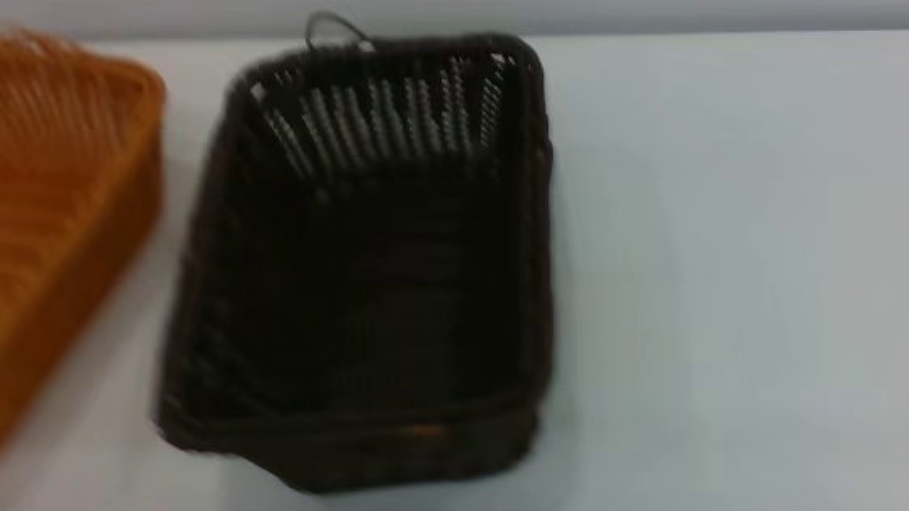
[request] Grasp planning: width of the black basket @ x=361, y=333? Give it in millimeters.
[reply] approx. 188mm
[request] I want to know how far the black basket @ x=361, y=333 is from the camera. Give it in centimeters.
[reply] approx. 59cm
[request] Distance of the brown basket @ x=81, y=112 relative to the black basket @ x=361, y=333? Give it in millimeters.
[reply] approx. 258mm
